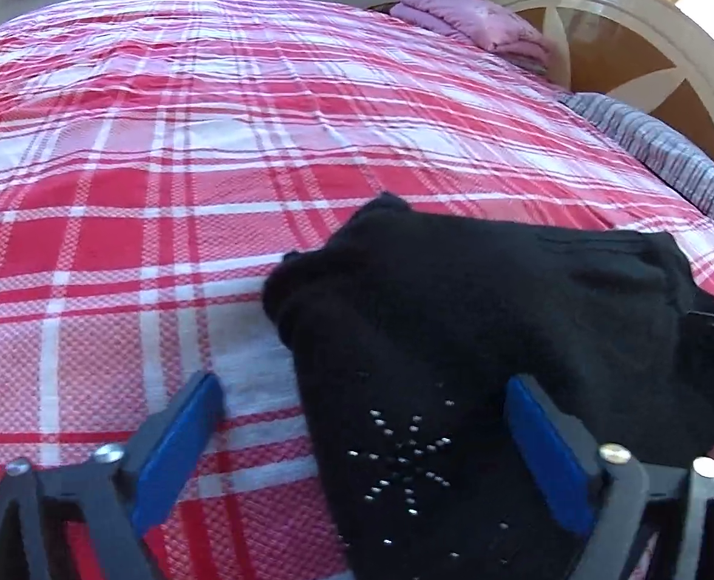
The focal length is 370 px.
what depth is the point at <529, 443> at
I'd say 8.6 centimeters.
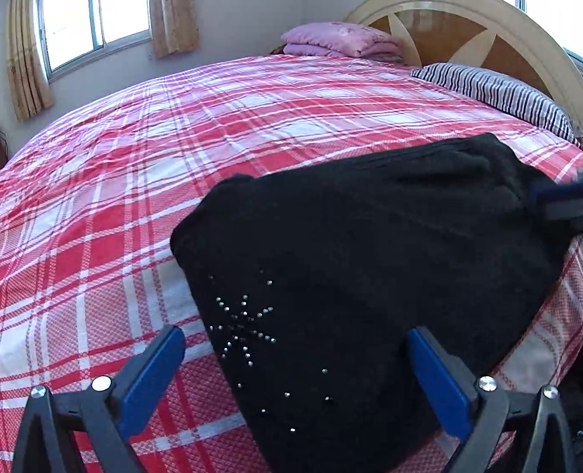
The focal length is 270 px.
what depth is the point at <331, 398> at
I'd say 8.9 centimeters.
